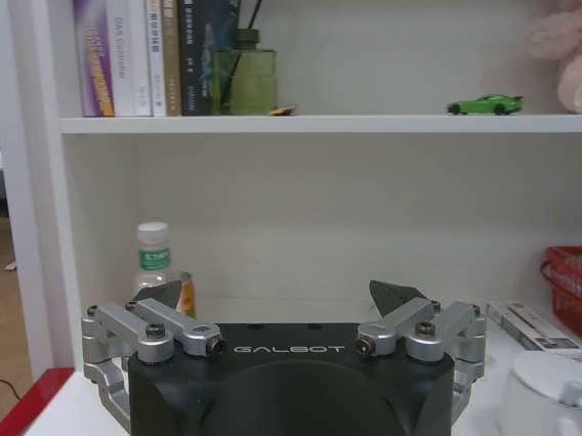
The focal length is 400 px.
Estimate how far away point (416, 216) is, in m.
0.71
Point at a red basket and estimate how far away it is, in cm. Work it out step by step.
Pixel: (563, 266)
Endpoints: (561, 247), (561, 320)
Size in pixels = 320 - 247 = 73 px
True size ≈ 12.1 cm
Depth = focal length × true size / size in pixels = 400 × 12.1 / 73 = 66.3 cm
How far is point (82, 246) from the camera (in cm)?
53.4
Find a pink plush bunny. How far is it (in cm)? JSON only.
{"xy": [555, 36], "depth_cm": 53.8}
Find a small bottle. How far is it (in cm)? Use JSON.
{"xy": [246, 68], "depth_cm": 55.9}
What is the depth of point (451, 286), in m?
0.73
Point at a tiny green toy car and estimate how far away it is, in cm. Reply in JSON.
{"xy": [492, 103], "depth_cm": 47.1}
